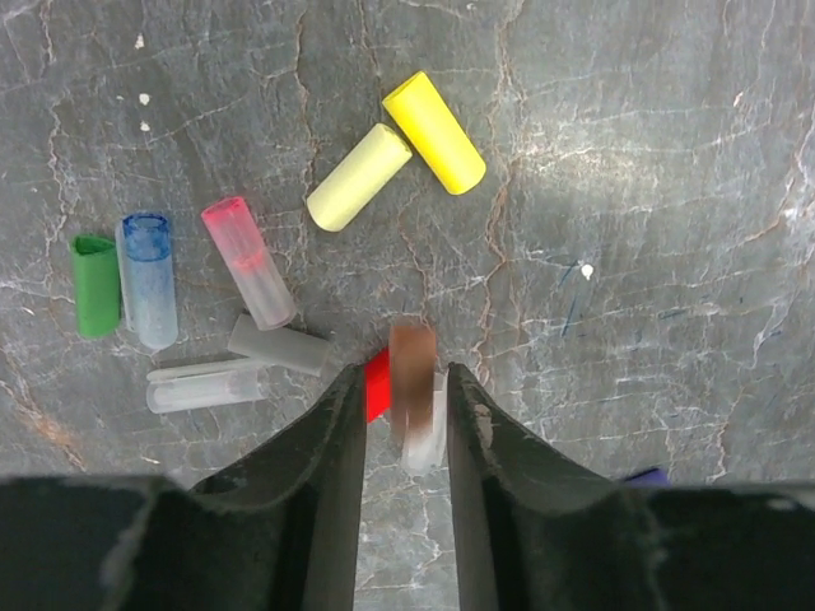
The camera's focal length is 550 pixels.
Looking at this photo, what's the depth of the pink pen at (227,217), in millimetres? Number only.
150
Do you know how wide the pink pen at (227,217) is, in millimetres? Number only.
12
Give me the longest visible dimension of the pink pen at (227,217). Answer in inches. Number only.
1.6
